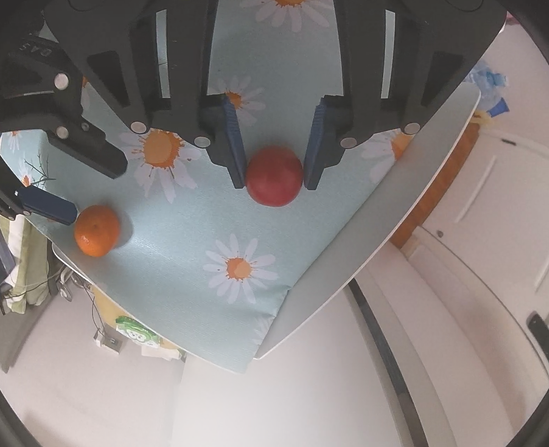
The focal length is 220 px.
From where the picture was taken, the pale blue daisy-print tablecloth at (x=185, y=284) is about 14.6 cm away.
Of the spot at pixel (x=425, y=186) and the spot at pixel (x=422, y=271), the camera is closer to the spot at pixel (x=425, y=186).
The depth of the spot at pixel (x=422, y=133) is 11.0 cm.
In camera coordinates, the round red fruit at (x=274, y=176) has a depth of 10.5 cm.
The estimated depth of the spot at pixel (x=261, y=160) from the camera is 10.6 cm.
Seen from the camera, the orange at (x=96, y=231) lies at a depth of 10.6 cm.
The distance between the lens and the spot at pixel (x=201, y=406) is 38.0 cm.
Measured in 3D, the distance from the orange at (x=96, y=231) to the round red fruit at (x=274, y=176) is 11.9 cm.
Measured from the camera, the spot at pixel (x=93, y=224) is 10.5 cm away.
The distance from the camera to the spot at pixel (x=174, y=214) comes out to 13.4 cm.
